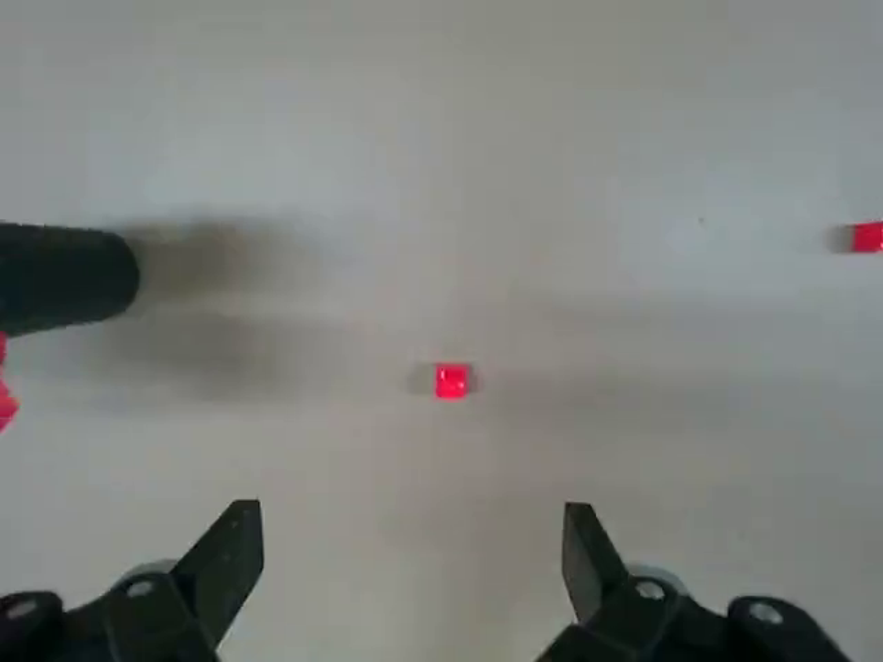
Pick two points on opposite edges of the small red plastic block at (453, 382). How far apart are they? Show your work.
Actual span: about 3.6 cm
Edge pixels: (453, 364), (453, 399)
Span in the image = 399 - 364 = 35 px
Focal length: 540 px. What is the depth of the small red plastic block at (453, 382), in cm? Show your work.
Depth = focal length * actual span / span in the image = 540 * 3.6 / 35 = 55.5 cm
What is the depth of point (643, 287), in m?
0.57
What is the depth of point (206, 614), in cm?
11.2
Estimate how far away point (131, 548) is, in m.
0.59
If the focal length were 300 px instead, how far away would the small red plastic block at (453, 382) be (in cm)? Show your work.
Depth = focal length * actual span / span in the image = 300 * 3.6 / 35 = 30.9 cm
